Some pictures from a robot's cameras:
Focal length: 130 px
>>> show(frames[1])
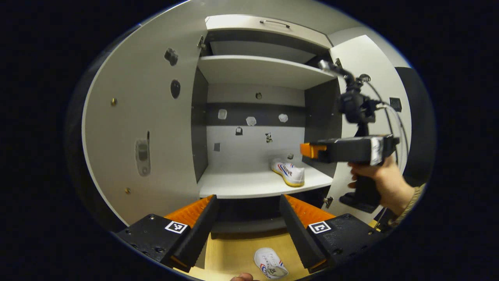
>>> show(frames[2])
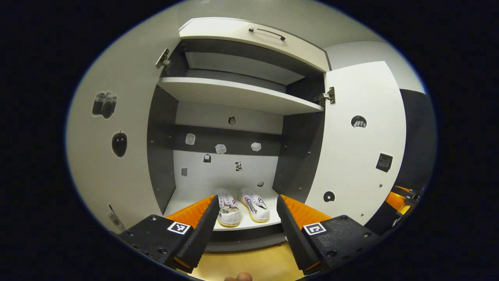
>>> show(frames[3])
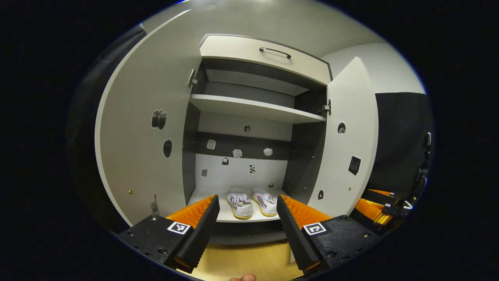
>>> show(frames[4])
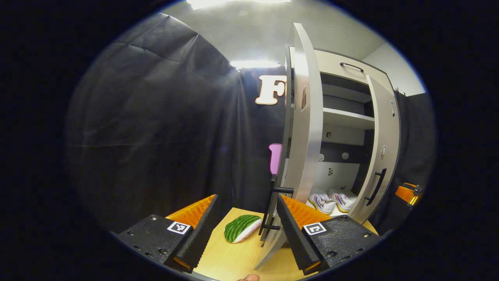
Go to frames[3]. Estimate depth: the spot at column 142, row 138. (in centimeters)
about 12.1 centimeters
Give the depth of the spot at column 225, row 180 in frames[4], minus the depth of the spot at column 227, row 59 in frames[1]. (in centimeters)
52.5 centimeters
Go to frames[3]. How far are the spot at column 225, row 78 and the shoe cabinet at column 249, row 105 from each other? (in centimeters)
about 26.3 centimeters
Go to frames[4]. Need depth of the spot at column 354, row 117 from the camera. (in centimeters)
about 33.0 centimeters
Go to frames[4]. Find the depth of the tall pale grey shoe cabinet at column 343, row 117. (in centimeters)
about 37.3 centimeters
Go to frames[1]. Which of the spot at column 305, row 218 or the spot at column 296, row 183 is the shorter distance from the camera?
the spot at column 305, row 218
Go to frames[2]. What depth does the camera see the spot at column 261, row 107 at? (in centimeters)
about 46.3 centimeters
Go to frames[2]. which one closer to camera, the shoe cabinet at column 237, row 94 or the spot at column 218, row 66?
the shoe cabinet at column 237, row 94
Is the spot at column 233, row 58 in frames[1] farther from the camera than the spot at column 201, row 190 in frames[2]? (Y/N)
N
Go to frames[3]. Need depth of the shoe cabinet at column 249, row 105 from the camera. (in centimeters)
about 37.3 centimeters
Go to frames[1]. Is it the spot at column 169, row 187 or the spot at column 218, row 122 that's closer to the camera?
the spot at column 169, row 187
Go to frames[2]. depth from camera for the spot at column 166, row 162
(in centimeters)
about 37.2 centimeters
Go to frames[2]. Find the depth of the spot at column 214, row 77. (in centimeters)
about 45.9 centimeters
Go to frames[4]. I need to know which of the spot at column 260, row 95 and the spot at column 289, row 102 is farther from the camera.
the spot at column 260, row 95
